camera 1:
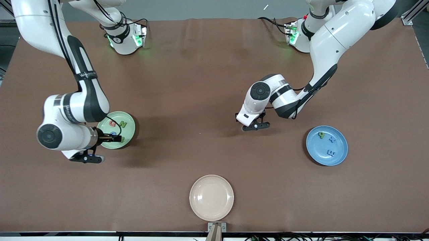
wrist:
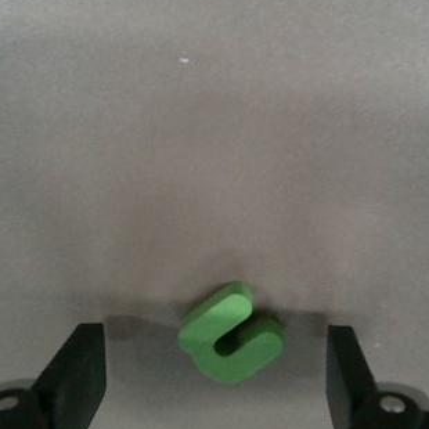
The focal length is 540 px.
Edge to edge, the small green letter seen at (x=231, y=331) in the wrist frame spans 2.3 centimeters.
